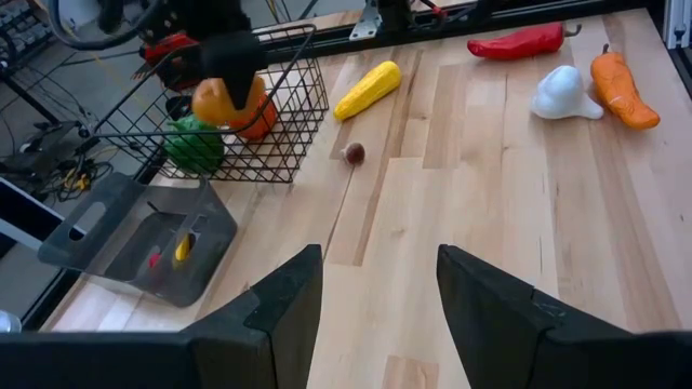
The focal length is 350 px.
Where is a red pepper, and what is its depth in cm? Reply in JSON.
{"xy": [539, 39], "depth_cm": 47.2}
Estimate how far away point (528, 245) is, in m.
0.323
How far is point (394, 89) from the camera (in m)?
0.534
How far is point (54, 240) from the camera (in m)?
0.420
